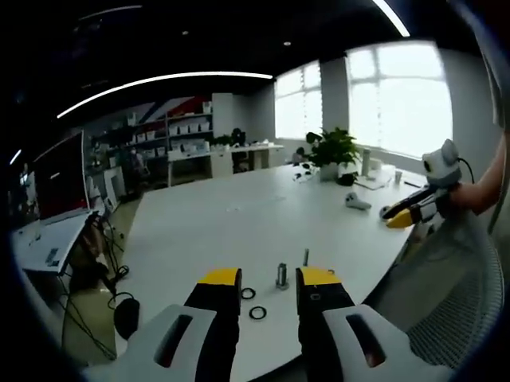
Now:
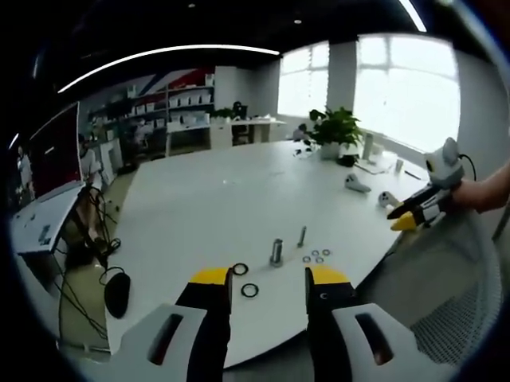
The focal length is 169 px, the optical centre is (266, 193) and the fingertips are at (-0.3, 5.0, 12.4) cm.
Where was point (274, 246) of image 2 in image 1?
[279, 270]
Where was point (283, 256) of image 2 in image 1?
[288, 279]
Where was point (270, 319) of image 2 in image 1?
[278, 339]
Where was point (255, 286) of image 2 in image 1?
[263, 309]
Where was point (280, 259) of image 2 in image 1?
[286, 281]
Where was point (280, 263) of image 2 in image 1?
[286, 286]
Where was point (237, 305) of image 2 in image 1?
[245, 327]
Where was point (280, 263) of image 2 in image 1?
[285, 285]
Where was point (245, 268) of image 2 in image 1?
[253, 292]
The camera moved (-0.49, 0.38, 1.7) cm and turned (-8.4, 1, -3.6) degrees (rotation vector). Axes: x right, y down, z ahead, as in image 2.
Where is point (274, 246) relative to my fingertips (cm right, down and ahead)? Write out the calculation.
Match in image 1: (279, 270)
Lens distortion: small
With the camera's turn undone = (279, 270) rotated by (8.4, -1, 3.6) degrees = (272, 242)
Parallax in y = 242 - 246 = -4 px, too small to triangulate
Depth ~ 32.3 cm
Right of the camera ~ 1.5 cm
Down from the camera ~ 10.4 cm
Offset = (right, down, depth) - fingertips = (1.5, 10.4, 32.3) - (-0.3, 5.0, 12.4) = (1.8, 5.4, 19.9) cm
Between the fingers? no
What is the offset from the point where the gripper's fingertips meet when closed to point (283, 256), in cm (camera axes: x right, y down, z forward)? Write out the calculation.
Match in image 1: (288, 279)
Lens distortion: small
With the camera's turn undone = (288, 279) rotated by (8.4, -1, 3.6) degrees = (279, 251)
Parallax in y = 251 - 256 = -5 px, too small to triangulate
Depth ~ 37.2 cm
Right of the camera ~ 3.8 cm
Down from the camera ~ 14.5 cm
Offset = (right, down, depth) - fingertips = (3.8, 14.5, 37.2) - (-0.3, 5.0, 12.4) = (4.1, 9.5, 24.8) cm
Between the fingers? no
